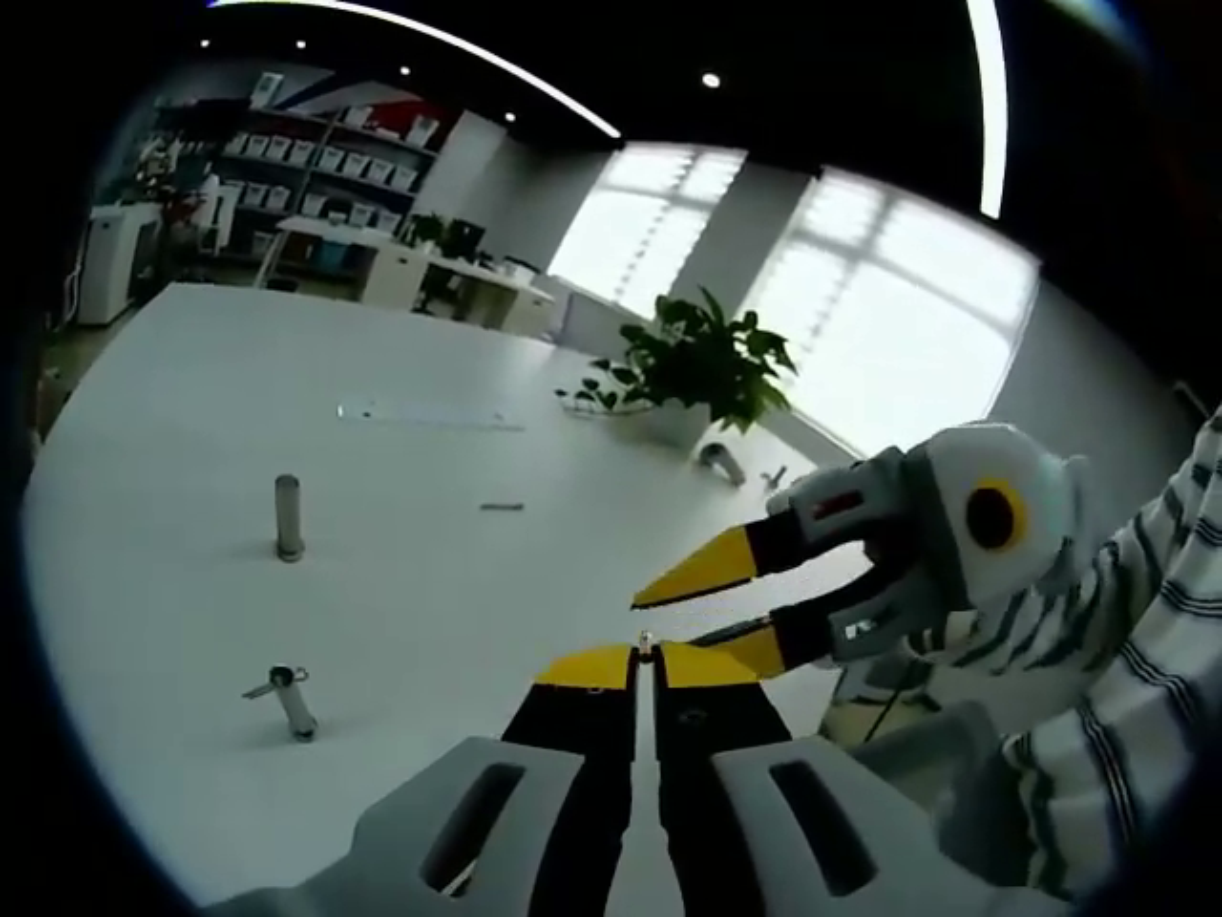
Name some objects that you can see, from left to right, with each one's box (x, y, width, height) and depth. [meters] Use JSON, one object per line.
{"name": "clear plastic ruler", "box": [338, 397, 187, 35], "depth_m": 0.414}
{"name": "white office desk", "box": [361, 245, 193, 93], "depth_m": 2.120}
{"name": "white cabinet", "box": [361, 246, 69, 63], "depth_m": 2.120}
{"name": "green potted plant", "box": [407, 214, 40, 36], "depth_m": 2.397}
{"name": "white cabinet", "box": [500, 290, 56, 48], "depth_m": 3.079}
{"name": "green potted plant", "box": [556, 288, 238, 159], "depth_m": 0.849}
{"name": "gray metal cylinder", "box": [699, 443, 48, 44], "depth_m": 0.921}

